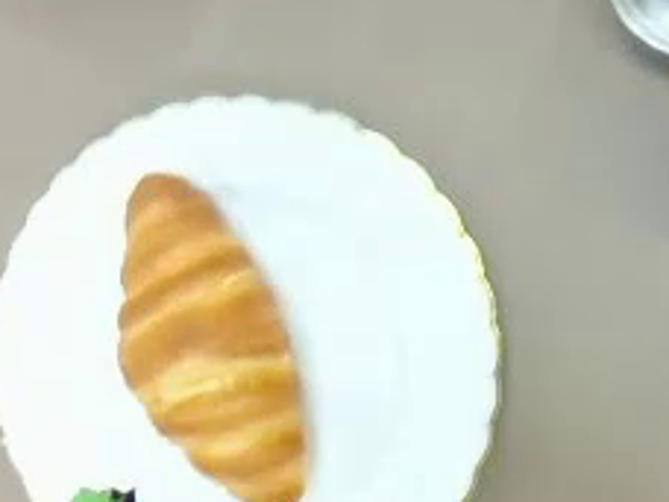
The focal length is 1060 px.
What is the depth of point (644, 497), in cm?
41.2
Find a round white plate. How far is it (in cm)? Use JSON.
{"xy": [368, 256], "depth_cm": 42.9}
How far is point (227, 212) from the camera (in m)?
0.443
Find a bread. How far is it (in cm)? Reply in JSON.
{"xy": [206, 353], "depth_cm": 39.8}
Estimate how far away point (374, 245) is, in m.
0.428
